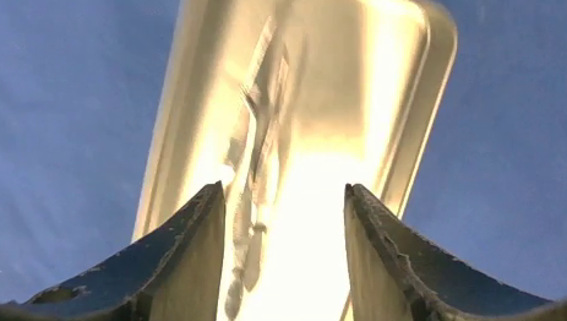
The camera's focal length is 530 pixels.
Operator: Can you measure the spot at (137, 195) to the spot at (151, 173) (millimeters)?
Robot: 11 mm
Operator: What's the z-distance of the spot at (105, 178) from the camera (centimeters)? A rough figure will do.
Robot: 21 cm
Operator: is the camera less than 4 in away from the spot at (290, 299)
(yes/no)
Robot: No
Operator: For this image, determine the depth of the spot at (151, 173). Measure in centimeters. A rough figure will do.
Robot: 21 cm
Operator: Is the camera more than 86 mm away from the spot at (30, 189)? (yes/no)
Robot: Yes
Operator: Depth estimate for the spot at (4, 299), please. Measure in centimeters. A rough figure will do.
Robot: 22 cm
